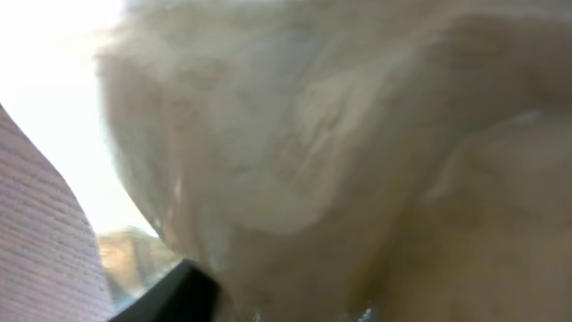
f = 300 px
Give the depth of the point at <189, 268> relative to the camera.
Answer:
The camera is 7.8 cm from the point at <189, 268>.
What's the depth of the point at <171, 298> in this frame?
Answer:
Somewhere near 6.3 cm.
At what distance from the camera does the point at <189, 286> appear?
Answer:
Depth: 7.0 cm.
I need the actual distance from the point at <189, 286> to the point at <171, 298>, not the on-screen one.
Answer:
About 0.7 cm apart.
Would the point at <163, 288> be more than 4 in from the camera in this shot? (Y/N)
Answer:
N
